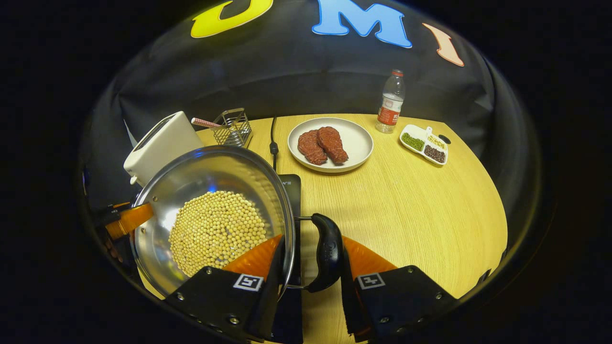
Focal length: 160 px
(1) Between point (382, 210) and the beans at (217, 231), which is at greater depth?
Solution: I'd go with point (382, 210).
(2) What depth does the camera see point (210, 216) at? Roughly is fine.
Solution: Point (210, 216) sits about 0.19 metres away.
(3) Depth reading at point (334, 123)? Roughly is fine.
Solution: About 0.42 metres.
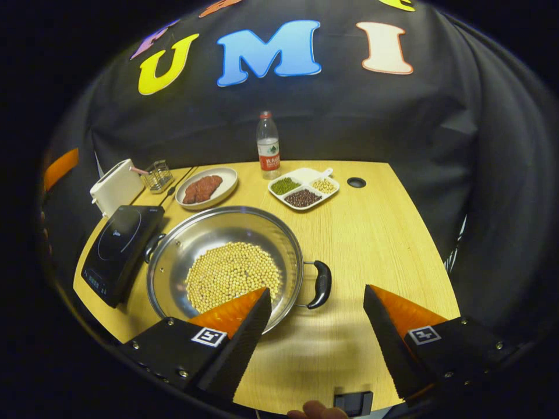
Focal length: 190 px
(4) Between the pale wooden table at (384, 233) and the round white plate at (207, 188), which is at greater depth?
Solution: I'd go with the round white plate.
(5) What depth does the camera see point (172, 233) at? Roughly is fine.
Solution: Point (172, 233) sits about 0.32 metres away.
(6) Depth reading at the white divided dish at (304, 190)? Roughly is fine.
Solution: About 0.47 metres.
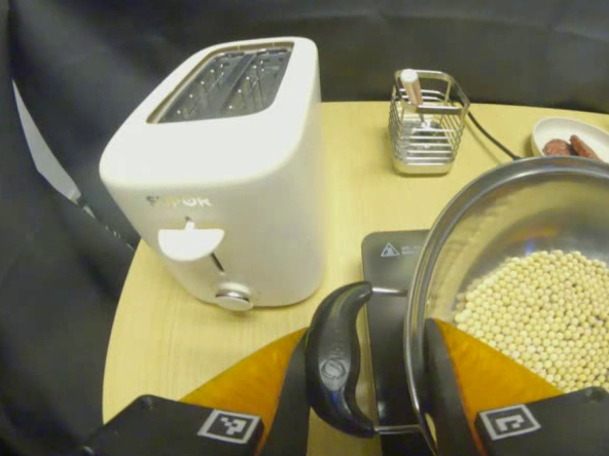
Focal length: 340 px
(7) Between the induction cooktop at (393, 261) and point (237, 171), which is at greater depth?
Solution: I'd go with the induction cooktop at (393, 261).
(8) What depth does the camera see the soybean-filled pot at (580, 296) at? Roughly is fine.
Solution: The soybean-filled pot at (580, 296) sits about 0.18 metres away.
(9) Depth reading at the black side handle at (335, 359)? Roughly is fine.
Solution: About 0.12 metres.
